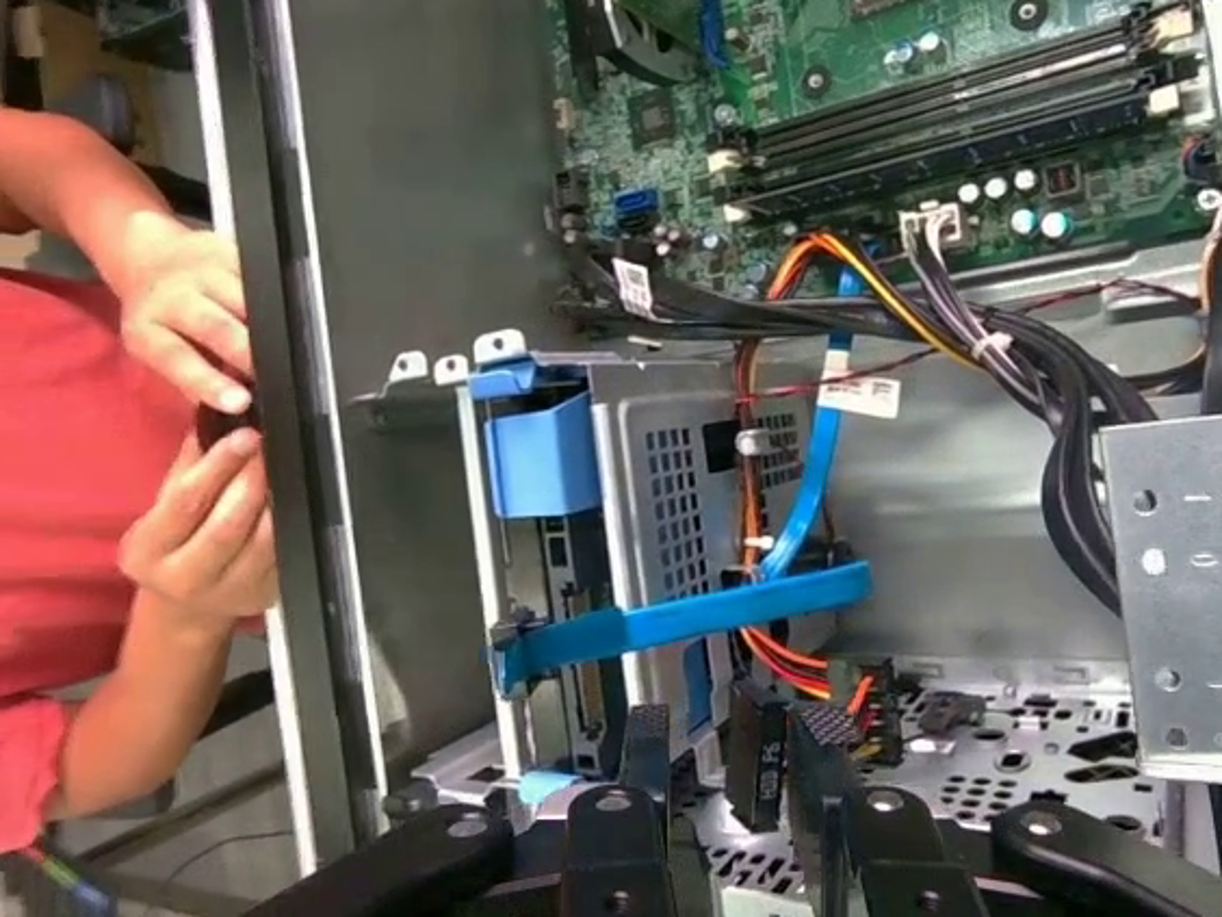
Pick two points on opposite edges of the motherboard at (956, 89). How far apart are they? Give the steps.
Real size ≈ 25.2 cm
Opposite edges: (557, 89), (1210, 89)
Apparent size = 1210 - 557 = 653 px
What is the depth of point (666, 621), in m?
0.165
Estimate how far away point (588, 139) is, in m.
0.375
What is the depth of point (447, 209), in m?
0.311
